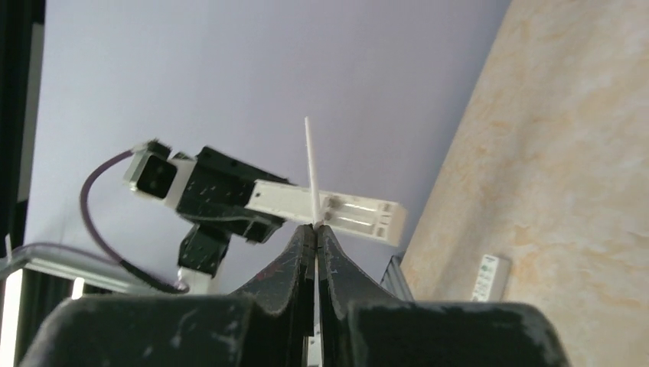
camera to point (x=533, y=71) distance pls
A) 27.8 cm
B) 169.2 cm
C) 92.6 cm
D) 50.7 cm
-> D
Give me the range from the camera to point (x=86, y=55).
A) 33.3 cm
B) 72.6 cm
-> B
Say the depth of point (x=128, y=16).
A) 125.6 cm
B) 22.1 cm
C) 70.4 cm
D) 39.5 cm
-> C
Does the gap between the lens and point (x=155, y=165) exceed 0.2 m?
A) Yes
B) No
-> A
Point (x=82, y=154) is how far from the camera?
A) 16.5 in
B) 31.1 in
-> B
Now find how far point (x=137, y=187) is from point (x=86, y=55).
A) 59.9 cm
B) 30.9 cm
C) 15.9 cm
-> A
